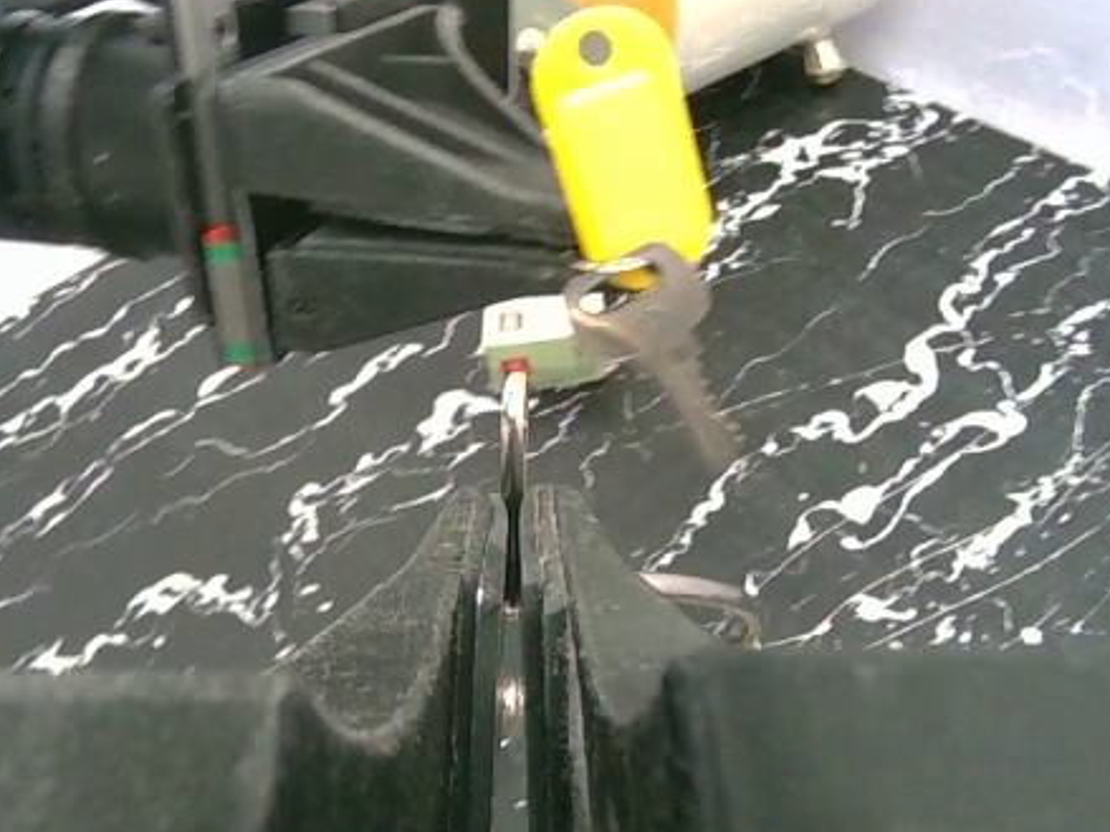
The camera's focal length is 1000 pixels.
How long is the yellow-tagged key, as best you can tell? The estimated length of the yellow-tagged key is 4 centimetres.
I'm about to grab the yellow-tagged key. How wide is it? From the image, the width of the yellow-tagged key is estimated at 2 centimetres.
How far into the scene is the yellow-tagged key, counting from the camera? The camera depth at the yellow-tagged key is 16 centimetres.
